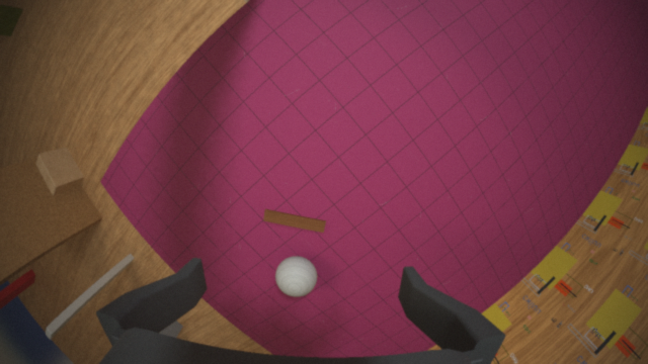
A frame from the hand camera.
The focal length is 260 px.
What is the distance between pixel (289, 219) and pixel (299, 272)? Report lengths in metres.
0.070 meters.
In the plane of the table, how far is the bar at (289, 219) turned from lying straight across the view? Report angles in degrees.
11°.
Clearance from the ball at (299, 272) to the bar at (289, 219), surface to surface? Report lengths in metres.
0.038 meters.
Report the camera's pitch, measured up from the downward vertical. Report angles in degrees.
14°.
